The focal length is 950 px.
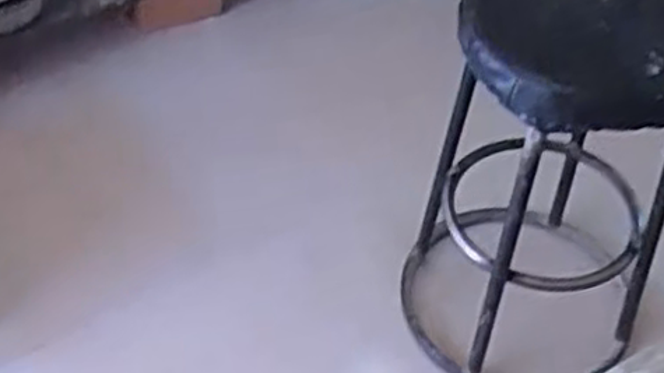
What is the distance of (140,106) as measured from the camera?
195.0 cm

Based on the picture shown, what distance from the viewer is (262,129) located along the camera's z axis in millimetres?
1962

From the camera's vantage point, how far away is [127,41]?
197.2 centimetres

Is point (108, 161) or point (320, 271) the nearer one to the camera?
point (320, 271)

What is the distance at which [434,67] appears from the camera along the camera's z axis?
2.272 m

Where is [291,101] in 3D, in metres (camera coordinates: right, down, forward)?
(-0.087, -0.181, 2.006)

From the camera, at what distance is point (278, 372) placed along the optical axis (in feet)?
5.245

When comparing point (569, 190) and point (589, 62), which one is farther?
point (569, 190)

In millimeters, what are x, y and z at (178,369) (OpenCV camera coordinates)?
(-261, 310, 1594)

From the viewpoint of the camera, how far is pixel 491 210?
5.551 ft

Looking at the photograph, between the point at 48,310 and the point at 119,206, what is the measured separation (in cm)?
42.9

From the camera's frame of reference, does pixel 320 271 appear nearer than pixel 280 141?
Yes

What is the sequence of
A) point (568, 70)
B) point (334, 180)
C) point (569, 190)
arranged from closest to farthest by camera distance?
1. point (568, 70)
2. point (569, 190)
3. point (334, 180)

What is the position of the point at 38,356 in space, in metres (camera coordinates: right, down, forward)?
(-0.486, 0.282, 1.552)

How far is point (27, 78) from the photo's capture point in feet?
6.145

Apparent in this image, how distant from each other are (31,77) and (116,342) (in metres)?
0.602

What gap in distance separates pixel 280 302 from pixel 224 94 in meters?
0.521

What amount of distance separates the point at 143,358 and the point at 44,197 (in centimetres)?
52.9

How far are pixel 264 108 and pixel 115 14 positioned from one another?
0.360 m

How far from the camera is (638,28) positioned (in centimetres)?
112.8

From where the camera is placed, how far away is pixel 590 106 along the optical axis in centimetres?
107.2

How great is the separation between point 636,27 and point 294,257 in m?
0.811

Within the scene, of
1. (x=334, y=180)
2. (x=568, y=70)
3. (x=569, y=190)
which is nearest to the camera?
(x=568, y=70)
